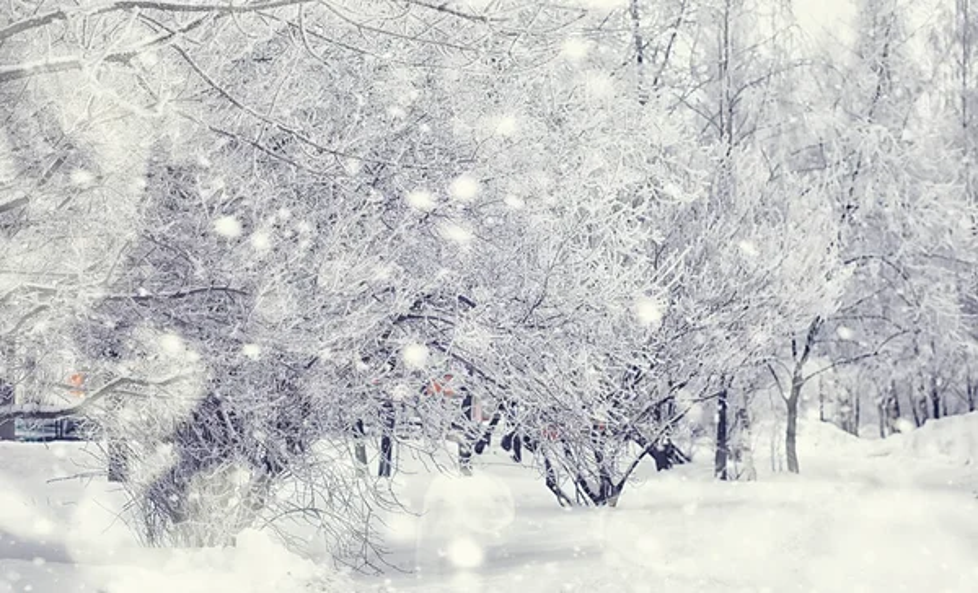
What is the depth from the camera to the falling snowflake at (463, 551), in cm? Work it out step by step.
Edge pixels: (446, 553), (484, 553)
Actual size parallel to the image plane ≈ 35.8 cm
Size in pixels = 484 − 446 = 38 px
Focal length ≈ 1030 px
Distance from the camera = focal length × actual size / size in pixels = 1030 × 35.8 / 38 = 970.4 cm
